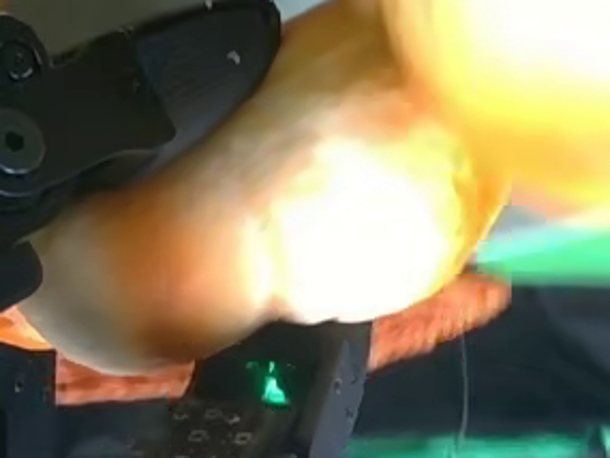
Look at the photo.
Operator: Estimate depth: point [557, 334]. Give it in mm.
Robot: 1057
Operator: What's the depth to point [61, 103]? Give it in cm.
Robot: 8.4
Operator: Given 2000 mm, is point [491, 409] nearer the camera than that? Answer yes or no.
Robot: yes
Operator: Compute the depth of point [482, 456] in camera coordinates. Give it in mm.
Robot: 1046
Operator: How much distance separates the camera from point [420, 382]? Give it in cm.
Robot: 98.2
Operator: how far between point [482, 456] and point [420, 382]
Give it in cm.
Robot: 15.3
